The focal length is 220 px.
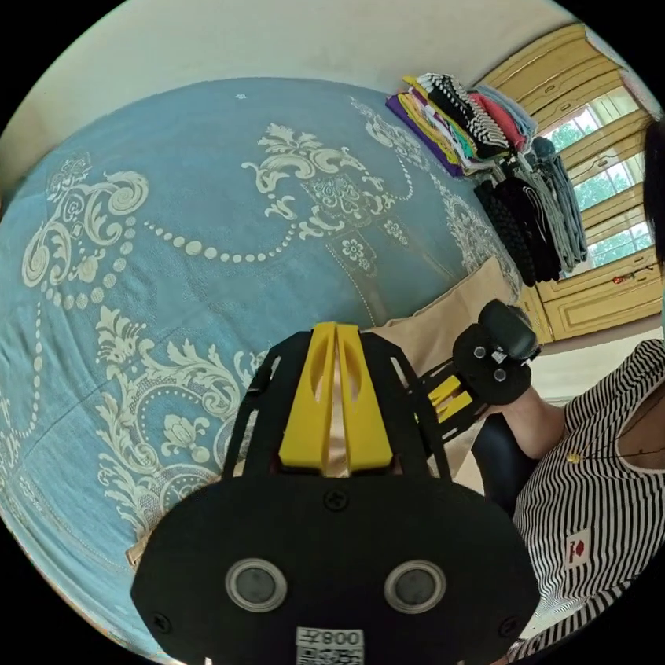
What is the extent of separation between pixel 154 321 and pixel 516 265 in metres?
1.27

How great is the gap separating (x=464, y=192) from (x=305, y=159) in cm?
72.9

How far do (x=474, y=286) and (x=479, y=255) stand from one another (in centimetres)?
19.8

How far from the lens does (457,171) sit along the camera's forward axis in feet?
2.31

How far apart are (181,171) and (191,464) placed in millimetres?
481

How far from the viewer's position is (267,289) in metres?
0.32

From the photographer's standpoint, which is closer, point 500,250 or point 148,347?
point 148,347

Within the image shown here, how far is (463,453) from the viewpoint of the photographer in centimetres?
37.7

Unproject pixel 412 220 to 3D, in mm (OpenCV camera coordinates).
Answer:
(205, -290, 507)

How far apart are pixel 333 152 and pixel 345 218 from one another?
226mm

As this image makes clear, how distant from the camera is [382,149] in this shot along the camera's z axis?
1.767ft

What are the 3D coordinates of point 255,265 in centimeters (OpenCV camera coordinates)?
(-11.9, -10.4, 32.1)

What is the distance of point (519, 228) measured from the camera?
0.69m

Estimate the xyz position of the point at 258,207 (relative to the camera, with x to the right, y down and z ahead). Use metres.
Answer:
(-0.130, -0.217, 0.339)

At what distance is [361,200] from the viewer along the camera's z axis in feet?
1.47

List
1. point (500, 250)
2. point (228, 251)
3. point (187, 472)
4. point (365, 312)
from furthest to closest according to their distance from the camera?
1. point (500, 250)
2. point (365, 312)
3. point (228, 251)
4. point (187, 472)

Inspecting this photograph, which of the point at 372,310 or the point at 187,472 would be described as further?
the point at 372,310

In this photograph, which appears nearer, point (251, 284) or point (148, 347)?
point (148, 347)

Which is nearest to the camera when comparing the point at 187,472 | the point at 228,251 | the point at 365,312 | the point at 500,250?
the point at 187,472

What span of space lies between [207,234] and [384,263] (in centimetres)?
33.3

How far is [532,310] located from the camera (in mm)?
1587

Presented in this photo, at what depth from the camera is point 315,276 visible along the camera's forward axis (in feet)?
1.18

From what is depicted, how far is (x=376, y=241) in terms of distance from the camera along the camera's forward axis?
1.429 feet
